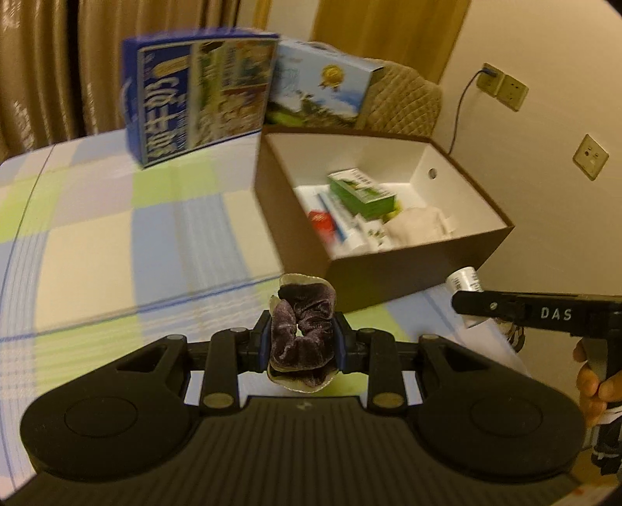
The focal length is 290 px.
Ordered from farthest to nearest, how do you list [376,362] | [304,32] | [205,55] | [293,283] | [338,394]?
[304,32], [205,55], [338,394], [293,283], [376,362]

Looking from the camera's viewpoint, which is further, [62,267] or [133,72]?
[133,72]

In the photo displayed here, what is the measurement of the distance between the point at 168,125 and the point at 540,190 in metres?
0.908

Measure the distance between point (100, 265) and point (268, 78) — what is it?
0.456 m

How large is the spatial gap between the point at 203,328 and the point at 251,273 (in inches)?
3.76

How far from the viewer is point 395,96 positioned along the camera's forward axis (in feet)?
2.384

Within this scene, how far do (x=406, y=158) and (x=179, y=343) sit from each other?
1.785 ft

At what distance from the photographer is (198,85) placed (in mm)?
411

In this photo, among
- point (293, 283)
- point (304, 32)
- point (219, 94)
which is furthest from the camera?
point (304, 32)

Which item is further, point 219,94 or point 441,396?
point 219,94

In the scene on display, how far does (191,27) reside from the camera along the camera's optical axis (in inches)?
38.12

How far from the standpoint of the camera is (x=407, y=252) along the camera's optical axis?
0.278 m

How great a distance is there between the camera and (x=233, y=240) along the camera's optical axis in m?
0.389

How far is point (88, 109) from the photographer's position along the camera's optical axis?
1.019 meters

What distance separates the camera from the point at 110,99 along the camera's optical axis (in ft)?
3.521

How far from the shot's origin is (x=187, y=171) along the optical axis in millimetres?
465

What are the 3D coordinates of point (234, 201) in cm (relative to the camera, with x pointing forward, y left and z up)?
(43.9, 10.8, 7.1)

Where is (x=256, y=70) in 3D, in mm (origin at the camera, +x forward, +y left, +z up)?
(473, 90, 335)

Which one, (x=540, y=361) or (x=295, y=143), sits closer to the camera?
(x=295, y=143)

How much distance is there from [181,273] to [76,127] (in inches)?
55.01

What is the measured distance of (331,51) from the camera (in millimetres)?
511

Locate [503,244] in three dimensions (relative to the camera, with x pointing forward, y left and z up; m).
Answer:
(0.747, -0.618, 0.009)

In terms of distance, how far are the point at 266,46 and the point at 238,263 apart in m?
0.401
